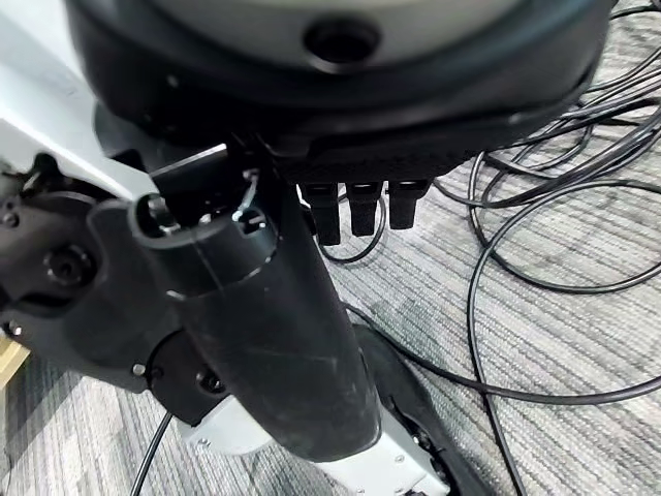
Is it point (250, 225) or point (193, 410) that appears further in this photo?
point (193, 410)

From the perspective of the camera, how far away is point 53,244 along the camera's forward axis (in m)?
0.103

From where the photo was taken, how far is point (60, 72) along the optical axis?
0.308ft

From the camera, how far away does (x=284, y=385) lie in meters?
0.089

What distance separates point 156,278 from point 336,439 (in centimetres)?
8.3

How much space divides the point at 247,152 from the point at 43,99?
0.236 ft

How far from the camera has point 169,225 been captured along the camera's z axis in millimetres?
66

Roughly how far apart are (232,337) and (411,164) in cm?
5.9

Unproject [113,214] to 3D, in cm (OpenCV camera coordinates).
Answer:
(-6.5, -1.3, 9.5)

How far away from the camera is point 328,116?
2.05 inches

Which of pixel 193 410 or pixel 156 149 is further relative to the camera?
pixel 193 410

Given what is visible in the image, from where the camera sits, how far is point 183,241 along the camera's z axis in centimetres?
6.1

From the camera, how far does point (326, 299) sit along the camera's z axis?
0.090m

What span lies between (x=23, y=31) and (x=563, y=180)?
313 mm

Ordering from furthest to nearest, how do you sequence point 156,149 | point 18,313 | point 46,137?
point 18,313, point 46,137, point 156,149

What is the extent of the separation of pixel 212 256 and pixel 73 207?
0.217 ft

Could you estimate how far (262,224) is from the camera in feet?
0.215

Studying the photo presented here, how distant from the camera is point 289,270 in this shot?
7.5 cm

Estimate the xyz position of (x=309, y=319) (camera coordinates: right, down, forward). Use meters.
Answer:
(-0.005, 0.017, 0.083)

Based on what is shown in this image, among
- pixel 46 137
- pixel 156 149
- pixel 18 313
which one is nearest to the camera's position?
pixel 156 149

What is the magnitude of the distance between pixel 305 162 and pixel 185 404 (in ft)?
0.380

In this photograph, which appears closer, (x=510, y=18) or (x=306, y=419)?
(x=510, y=18)

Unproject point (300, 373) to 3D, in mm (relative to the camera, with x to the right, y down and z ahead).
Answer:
(-8, 33, 88)
